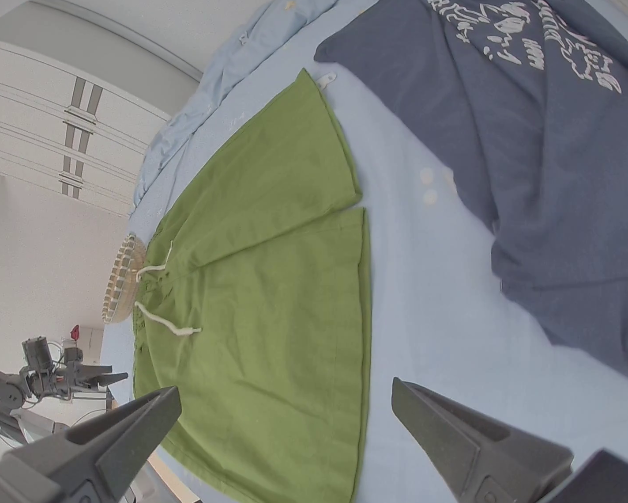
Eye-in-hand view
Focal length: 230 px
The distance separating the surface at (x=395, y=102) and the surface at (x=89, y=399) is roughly 386.8 centimetres.
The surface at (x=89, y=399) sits 168.4 centimetres from the camera.
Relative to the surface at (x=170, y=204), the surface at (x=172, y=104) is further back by 58.4 centimetres.
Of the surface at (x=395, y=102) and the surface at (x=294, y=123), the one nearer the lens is the surface at (x=395, y=102).
